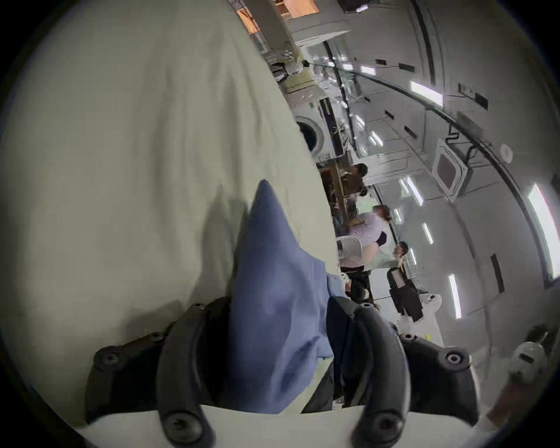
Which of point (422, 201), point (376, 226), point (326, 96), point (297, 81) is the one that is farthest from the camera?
point (297, 81)

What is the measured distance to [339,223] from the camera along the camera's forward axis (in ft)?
6.015

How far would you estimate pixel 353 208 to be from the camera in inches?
91.68

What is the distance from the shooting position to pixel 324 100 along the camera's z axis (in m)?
0.987

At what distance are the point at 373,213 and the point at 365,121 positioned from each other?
835.6cm

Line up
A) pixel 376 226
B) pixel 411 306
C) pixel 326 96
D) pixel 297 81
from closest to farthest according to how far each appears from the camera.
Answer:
pixel 411 306 → pixel 326 96 → pixel 376 226 → pixel 297 81

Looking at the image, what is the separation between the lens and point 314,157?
143.8 cm

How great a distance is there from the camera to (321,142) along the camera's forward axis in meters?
1.296

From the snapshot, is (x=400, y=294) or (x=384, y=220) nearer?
(x=400, y=294)

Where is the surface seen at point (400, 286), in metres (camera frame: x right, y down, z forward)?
(0.245, 0.127, 0.268)

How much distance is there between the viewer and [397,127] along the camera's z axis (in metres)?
6.095

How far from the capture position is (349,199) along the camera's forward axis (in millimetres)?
2189

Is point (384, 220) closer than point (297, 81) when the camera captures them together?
Yes

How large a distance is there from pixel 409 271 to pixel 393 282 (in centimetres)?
825.0

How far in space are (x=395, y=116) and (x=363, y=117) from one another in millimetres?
1764

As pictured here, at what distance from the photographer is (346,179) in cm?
172.1

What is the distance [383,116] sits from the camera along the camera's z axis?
20.912 feet

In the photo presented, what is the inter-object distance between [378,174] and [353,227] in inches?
237.81

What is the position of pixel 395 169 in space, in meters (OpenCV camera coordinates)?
(4.950, -2.374, 5.831)

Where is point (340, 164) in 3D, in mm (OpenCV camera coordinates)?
(735, -733, 1854)

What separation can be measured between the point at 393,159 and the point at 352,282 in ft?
21.876

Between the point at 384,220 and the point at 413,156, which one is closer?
the point at 384,220

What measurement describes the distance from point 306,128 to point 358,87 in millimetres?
7987
